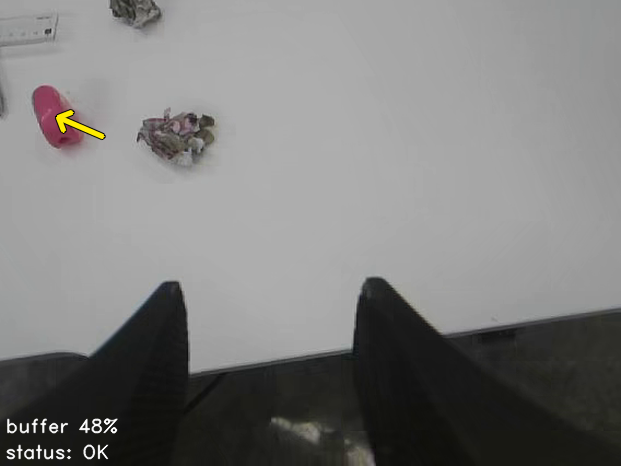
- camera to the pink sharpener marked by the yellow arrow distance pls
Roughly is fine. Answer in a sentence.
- The estimated depth of the pink sharpener marked by the yellow arrow from the camera is 36 cm.
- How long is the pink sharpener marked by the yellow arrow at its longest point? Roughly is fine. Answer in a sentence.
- Measured end to end, the pink sharpener marked by the yellow arrow is approximately 4 cm.
